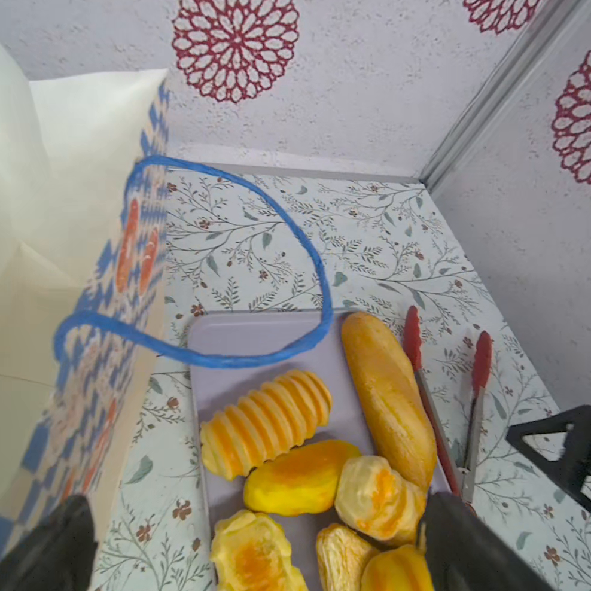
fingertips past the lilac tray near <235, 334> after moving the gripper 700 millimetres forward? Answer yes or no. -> Yes.
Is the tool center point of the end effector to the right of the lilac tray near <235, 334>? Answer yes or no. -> Yes.
